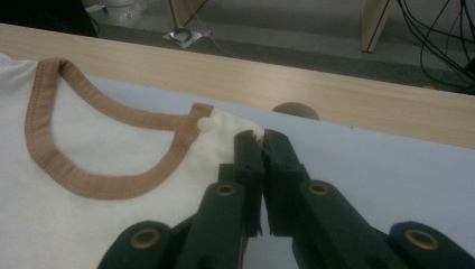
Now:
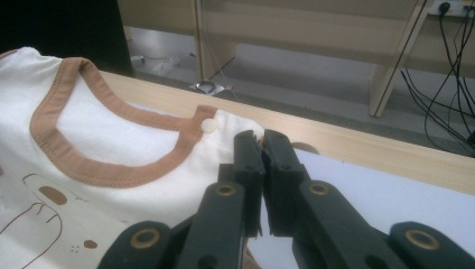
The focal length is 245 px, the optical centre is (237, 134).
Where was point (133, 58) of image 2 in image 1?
[93, 8]
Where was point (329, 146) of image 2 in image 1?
[329, 103]
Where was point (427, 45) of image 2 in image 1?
out of view
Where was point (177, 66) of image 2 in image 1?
[145, 13]
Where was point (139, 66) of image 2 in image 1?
[101, 18]
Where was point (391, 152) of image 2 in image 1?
[410, 105]
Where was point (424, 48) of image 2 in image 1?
out of view
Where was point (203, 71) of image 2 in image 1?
[175, 17]
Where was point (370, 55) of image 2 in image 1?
out of view
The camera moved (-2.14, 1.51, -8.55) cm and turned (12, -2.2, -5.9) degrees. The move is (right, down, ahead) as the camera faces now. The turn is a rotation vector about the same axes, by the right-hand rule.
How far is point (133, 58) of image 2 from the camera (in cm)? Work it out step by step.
Match in image 1: (93, 8)
Lens distortion: small
Corrected for the turn = (93, 8) rotated by (-12, 2.2, 5.9) degrees = (126, 57)
Shift in x = 126 - 133 = -7 px, too small to triangulate
Depth ≈ 212.5 cm
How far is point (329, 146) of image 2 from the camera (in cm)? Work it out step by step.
Match in image 1: (329, 103)
Lens distortion: small
Corrected for the turn = (329, 103) rotated by (-12, 2.2, 5.9) degrees = (340, 165)
Shift in y = 165 - 146 = 19 px
Pixels from centre = 165 - 134 = 31 px
Depth = (focal length × move down - pixels from centre × move ahead) / shift = (245 × 1.51 - 31 × (-8.55)) / 19 = (369.95 - (-265.05)) / 19 = 635 / 19 = 33.4 cm
